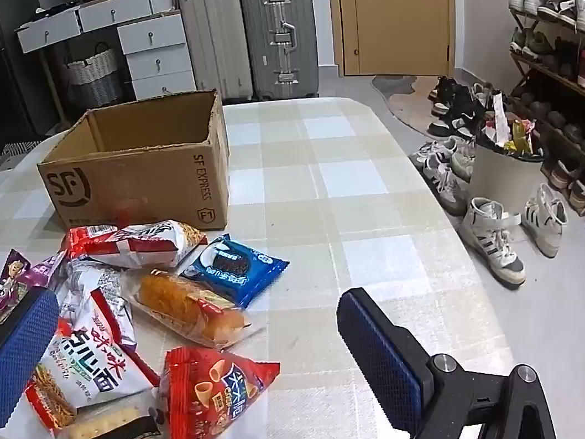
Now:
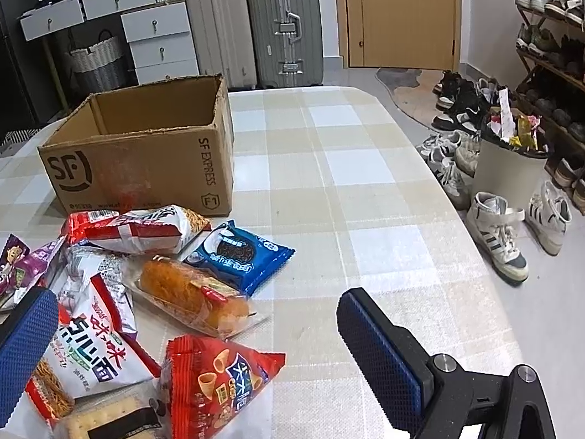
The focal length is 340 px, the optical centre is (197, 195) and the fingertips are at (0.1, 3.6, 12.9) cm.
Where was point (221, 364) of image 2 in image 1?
[217, 374]
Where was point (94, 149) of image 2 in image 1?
[92, 166]
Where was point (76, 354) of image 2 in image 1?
[78, 365]
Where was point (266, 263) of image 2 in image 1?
[260, 276]
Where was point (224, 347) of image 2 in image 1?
[220, 357]
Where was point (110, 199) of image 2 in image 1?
[109, 214]
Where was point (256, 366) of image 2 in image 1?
[252, 375]
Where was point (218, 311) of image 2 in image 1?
[214, 323]
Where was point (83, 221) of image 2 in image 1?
[83, 236]
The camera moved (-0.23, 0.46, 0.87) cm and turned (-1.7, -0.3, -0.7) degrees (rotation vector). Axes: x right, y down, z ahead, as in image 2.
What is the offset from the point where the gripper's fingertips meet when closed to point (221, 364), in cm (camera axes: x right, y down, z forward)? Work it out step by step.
In image 1: (217, 374)
Lens distortion: too large to triangulate
Estimated depth: about 17.6 cm
Right of the camera: about 1.3 cm
Down from the camera: about 9.6 cm
From the fingertips = (right, down, depth) - fingertips = (1.3, 9.6, 17.6) - (0.1, 3.6, 12.9) = (1.2, 6.0, 4.7) cm
Would closing now pinch that exact spot? no
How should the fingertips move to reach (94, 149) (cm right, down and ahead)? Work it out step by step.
In image 1: (92, 166)
Lens distortion: small
Corrected for the turn = (92, 166) rotated by (1.7, 0.3, 0.7) degrees = (94, 155)
Parallax in y = 155 - 149 = 6 px, too small to triangulate
Estimated depth: about 32.6 cm
Right of the camera: about -10.3 cm
Down from the camera: about -4.6 cm
From the fingertips = (right, down, depth) - fingertips = (-10.3, -4.6, 32.6) - (0.1, 3.6, 12.9) = (-10.4, -8.2, 19.7) cm
Would closing now pinch that exact spot? no
